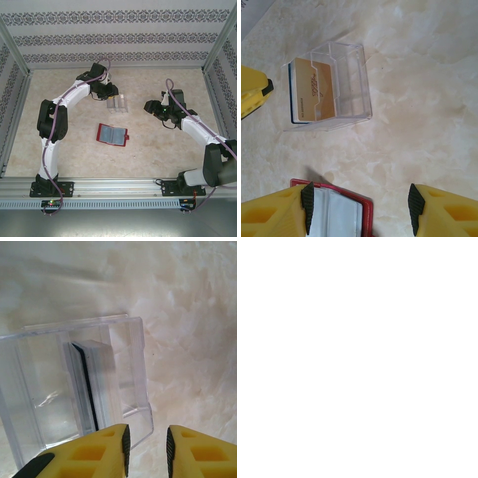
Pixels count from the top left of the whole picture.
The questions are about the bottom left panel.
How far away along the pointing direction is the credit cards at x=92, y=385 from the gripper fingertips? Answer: 0.080 m
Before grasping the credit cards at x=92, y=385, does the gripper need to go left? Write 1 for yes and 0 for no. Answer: 1
